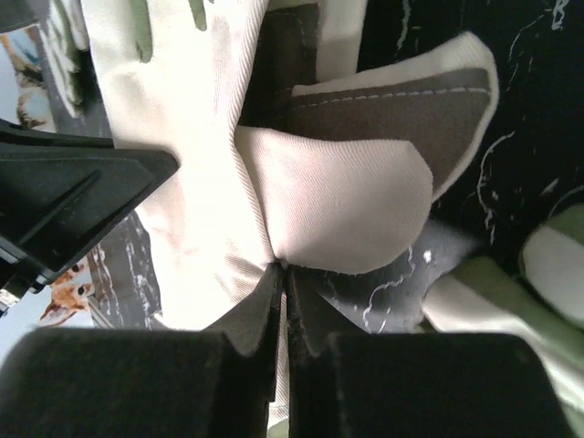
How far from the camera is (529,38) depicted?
0.355 feet

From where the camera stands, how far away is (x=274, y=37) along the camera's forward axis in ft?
0.475

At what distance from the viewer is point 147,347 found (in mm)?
32

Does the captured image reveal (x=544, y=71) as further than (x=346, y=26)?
No

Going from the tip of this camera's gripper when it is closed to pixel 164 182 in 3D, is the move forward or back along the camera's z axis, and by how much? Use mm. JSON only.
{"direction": "forward", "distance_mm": 42}

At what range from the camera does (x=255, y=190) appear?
13.9cm

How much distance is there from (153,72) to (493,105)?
140 mm

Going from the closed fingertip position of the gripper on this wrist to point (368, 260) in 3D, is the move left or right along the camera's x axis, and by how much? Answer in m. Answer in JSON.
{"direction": "right", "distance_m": 0.030}

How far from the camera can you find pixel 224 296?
0.167 metres

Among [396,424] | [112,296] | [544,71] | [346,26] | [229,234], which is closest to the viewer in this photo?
[396,424]

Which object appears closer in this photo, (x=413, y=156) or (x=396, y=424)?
(x=396, y=424)

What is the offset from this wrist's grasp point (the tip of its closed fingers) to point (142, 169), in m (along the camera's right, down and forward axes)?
(-0.073, -0.046, 0.029)

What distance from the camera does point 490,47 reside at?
0.116 m

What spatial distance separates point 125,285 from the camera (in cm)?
48.7

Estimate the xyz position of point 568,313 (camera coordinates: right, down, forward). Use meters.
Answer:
(0.085, 0.028, 0.109)

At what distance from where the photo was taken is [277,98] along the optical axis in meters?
0.151

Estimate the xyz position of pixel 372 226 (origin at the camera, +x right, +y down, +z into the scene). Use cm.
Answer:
(2.8, 0.1, 12.7)

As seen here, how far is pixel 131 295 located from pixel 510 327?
1.524 ft

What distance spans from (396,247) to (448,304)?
0.094 feet

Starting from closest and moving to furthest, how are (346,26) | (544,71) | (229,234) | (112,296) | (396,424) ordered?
1. (396,424)
2. (544,71)
3. (346,26)
4. (229,234)
5. (112,296)

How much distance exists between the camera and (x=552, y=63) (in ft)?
0.348

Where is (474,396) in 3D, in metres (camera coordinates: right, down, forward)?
(0.015, 0.015, 0.030)

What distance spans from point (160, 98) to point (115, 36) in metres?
0.031

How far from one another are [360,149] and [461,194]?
4.8cm

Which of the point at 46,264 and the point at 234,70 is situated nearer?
the point at 234,70

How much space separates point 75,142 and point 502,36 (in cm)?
19.0

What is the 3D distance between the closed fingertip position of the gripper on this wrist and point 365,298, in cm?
5.6
